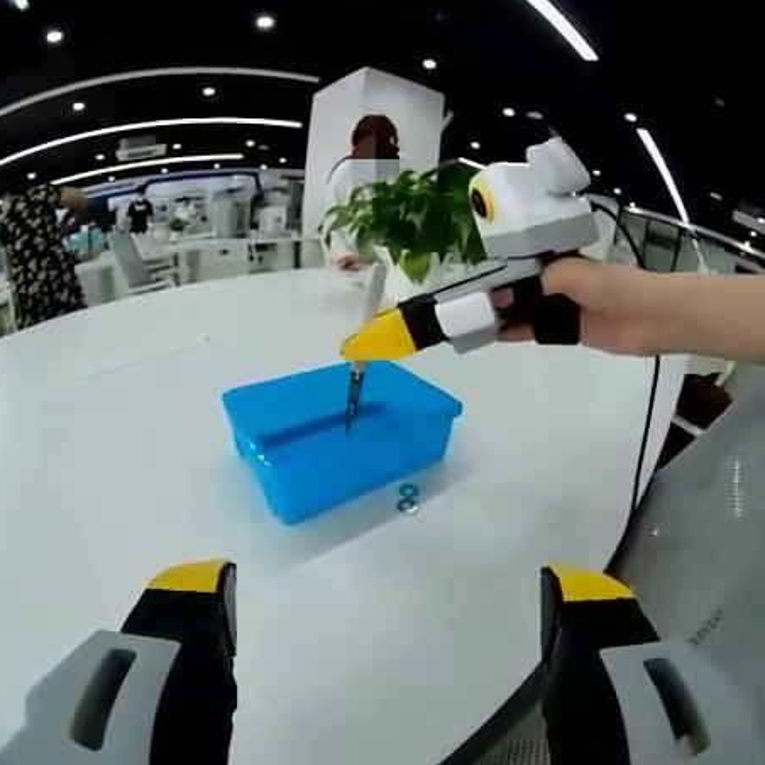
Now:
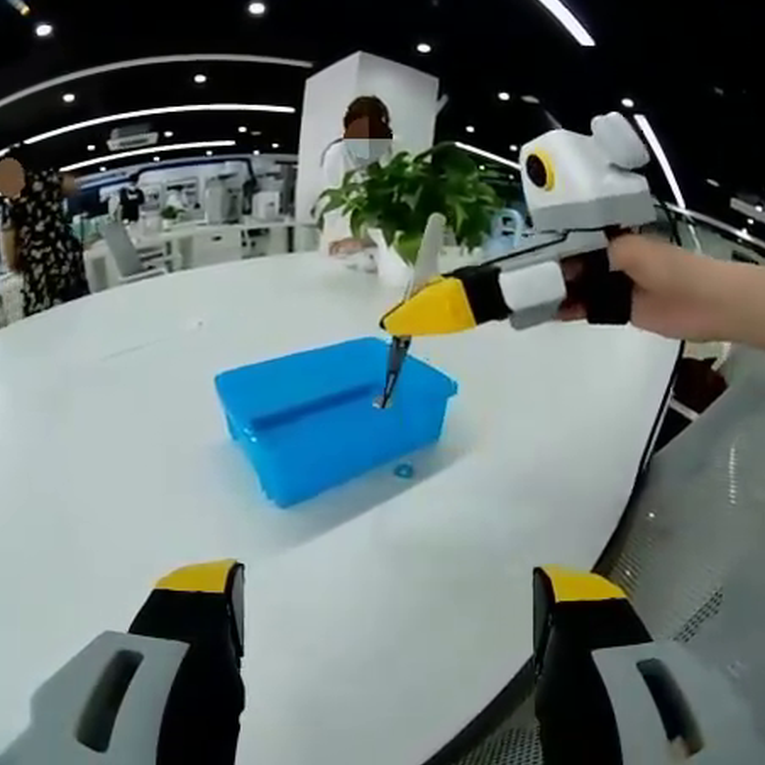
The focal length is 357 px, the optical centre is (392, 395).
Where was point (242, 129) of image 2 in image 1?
[250, 143]
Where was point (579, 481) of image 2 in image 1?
[582, 500]
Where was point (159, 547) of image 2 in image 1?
[166, 560]
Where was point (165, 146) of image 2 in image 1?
[173, 158]
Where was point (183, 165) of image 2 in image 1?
[191, 177]
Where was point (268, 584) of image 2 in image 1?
[274, 599]
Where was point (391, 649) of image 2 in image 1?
[396, 664]
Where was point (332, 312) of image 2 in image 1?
[338, 330]
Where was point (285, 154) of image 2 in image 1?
[292, 169]
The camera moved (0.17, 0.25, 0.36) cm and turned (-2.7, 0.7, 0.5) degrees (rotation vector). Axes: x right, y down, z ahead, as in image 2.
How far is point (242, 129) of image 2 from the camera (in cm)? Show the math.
Same point in image 1: (250, 143)
Lens distortion: too large to triangulate
Depth by eye ≈ 361.8 cm
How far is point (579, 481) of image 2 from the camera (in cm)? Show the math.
Same point in image 1: (582, 500)
Lens distortion: too large to triangulate
Depth by eye ≈ 27.2 cm
